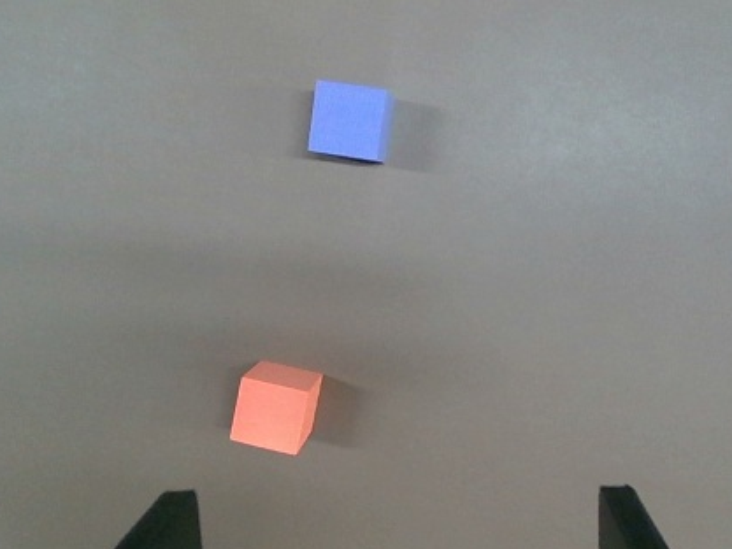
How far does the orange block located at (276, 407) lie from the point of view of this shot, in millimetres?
617 millimetres.

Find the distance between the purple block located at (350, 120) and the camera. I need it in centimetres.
56.8 centimetres.

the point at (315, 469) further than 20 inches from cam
Yep.

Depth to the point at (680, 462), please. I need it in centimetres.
62.4 centimetres.

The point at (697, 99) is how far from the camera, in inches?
22.5 inches.

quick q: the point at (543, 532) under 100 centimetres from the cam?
Yep.

